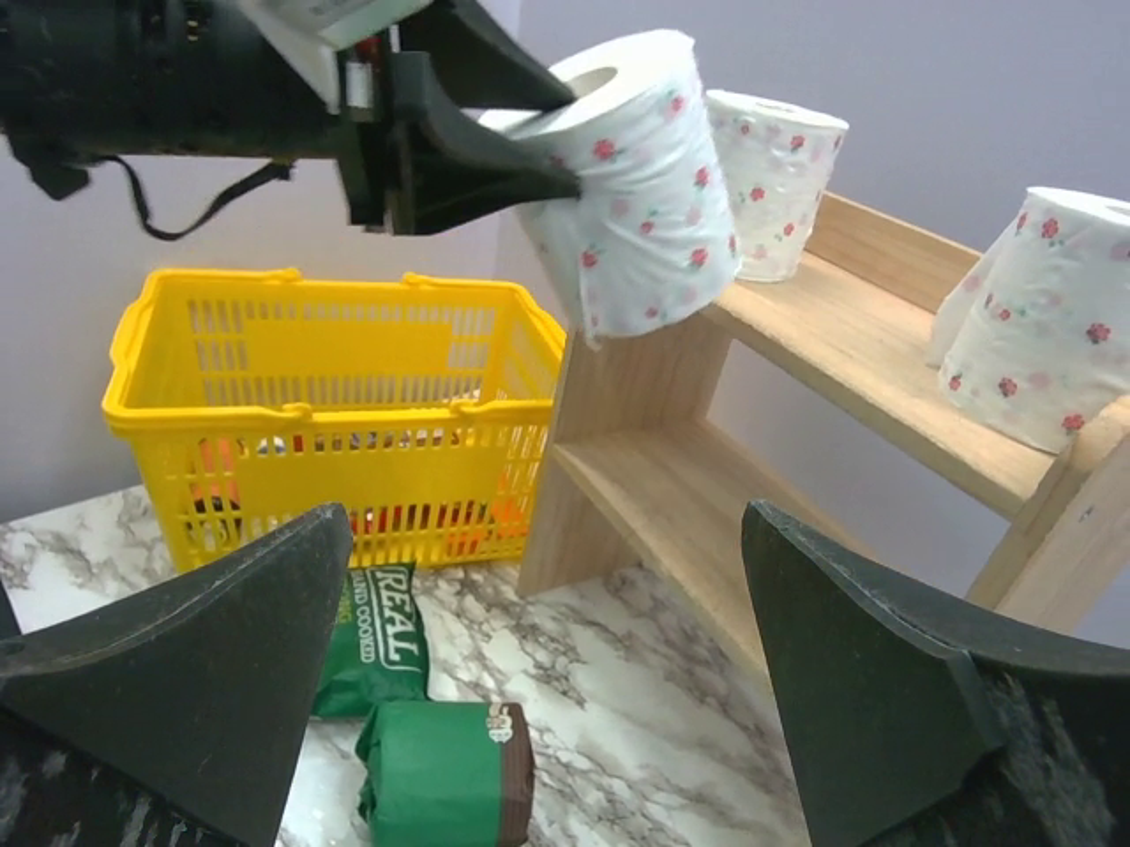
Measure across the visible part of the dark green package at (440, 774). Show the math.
Physical span ≈ 11.8 cm
Edge pixels: (368, 774), (532, 774)
Apparent span = 532 − 368 = 164 px
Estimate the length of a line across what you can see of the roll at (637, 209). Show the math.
Physical span ≈ 14.3 cm
Edge pixels: (576, 56), (681, 318)
Apparent span = √((681 − 576)² + (318 − 56)²) = 282 px
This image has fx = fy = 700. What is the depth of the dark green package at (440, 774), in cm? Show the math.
Depth = focal length × physical span / apparent span = 700 × 11.8 / 164 = 50.4 cm
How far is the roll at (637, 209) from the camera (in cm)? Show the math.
Depth = focal length × physical span / apparent span = 700 × 14.3 / 282 = 35.5 cm
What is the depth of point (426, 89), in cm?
22.5
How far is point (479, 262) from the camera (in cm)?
109.9
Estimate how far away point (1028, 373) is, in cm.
35.6
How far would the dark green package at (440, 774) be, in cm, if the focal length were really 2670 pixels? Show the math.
Depth = focal length × physical span / apparent span = 2670 × 11.8 / 164 = 192.1 cm
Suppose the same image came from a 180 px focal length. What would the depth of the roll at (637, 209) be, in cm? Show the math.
Depth = focal length × physical span / apparent span = 180 × 14.3 / 282 = 9.1 cm
